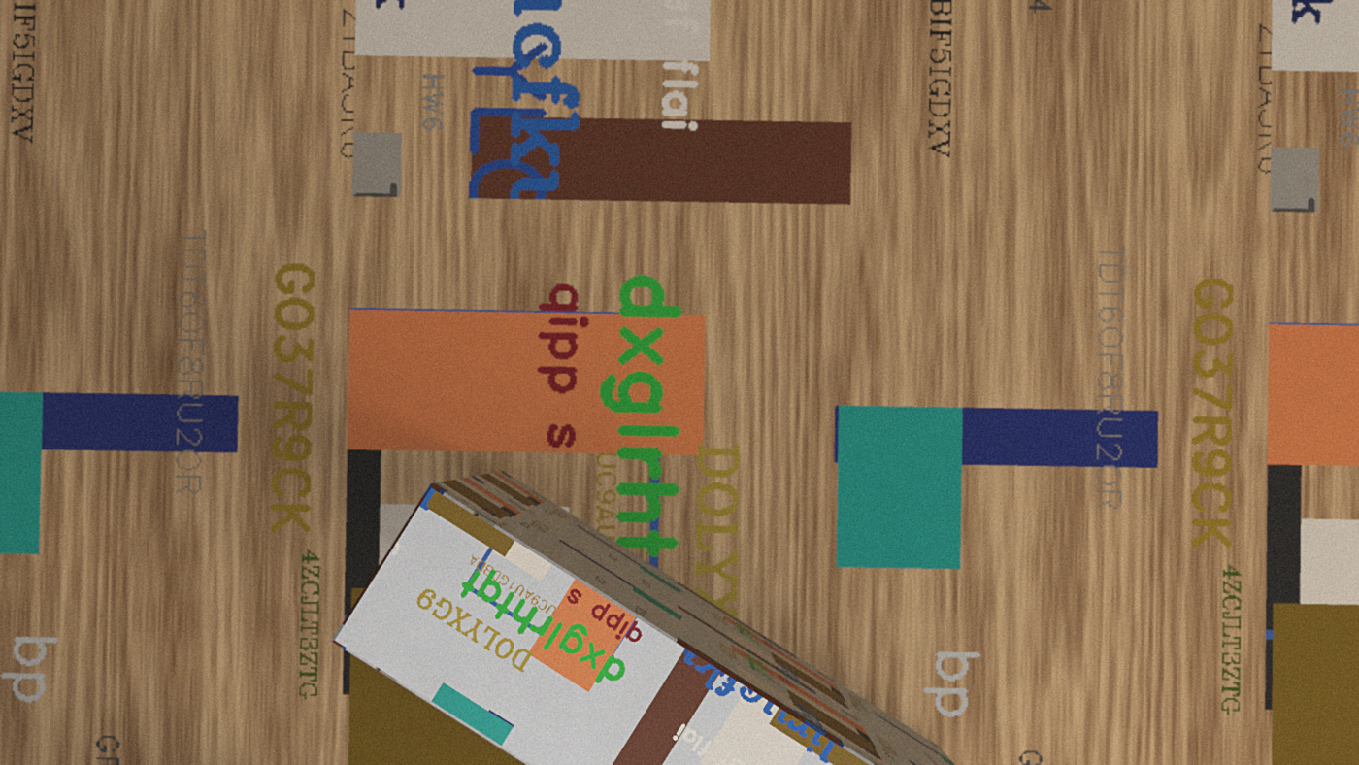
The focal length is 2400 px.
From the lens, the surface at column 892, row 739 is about 795 mm away.
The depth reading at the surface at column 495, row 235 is 926 mm.
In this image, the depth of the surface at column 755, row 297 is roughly 925 mm.
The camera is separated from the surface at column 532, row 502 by 845 mm.
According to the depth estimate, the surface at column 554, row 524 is 802 mm from the camera.
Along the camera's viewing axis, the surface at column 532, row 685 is 650 mm out.
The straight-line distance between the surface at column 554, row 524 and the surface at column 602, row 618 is 154 mm.
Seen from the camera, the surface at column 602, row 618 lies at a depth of 651 mm.
